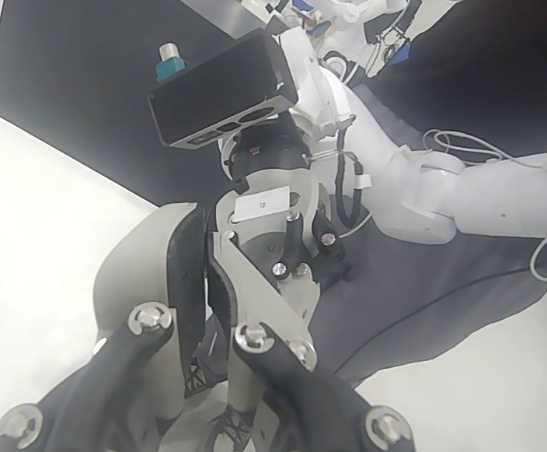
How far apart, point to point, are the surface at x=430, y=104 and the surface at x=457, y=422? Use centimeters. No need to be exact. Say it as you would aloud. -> Two hundred thirty-four centimetres
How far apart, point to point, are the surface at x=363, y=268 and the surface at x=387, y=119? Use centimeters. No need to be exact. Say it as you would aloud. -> Twenty-three centimetres
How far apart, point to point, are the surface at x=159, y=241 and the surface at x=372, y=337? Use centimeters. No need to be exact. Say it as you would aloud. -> Sixty centimetres
